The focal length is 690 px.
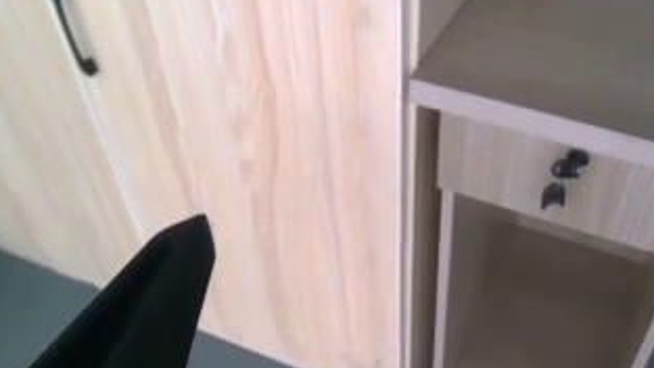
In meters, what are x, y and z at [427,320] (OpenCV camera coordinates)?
(0.128, 0.175, 0.855)

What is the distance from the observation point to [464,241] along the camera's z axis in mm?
784

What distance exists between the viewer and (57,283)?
3.855 feet

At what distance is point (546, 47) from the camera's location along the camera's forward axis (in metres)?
0.621

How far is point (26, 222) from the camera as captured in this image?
1.073 m

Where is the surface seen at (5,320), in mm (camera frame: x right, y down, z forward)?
(-505, 221, 1135)

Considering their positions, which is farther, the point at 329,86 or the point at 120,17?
the point at 120,17

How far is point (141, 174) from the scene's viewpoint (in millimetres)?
856

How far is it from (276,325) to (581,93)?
1.747ft

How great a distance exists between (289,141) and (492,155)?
20.9 centimetres

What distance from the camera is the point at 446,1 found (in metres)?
0.627

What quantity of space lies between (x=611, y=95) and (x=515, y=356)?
1.558 ft

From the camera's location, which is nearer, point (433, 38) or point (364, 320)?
point (433, 38)

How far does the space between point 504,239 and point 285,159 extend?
0.420 metres

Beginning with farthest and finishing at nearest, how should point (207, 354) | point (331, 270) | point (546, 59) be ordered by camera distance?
point (207, 354) → point (331, 270) → point (546, 59)

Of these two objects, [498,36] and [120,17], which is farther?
[120,17]

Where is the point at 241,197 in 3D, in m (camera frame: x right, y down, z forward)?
(-0.095, 0.018, 0.799)

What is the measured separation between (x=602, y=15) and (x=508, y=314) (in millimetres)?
472

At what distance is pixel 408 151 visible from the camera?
0.661 meters

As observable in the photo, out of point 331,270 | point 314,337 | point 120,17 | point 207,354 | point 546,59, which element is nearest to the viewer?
point 546,59

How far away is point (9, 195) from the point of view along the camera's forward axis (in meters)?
1.043

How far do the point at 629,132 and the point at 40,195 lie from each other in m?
0.788

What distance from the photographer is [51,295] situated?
115.9 centimetres
